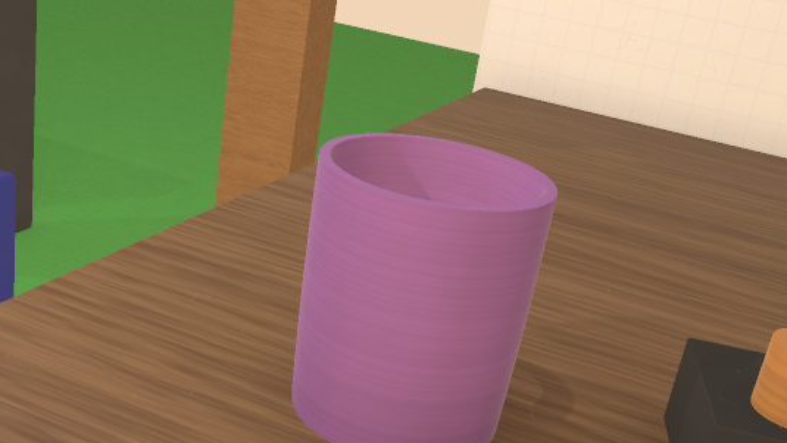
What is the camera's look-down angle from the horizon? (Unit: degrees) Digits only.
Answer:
19
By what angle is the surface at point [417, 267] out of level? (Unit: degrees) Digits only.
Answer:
90
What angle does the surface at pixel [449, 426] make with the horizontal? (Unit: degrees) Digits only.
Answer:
88
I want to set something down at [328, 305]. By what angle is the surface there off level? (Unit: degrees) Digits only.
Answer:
89
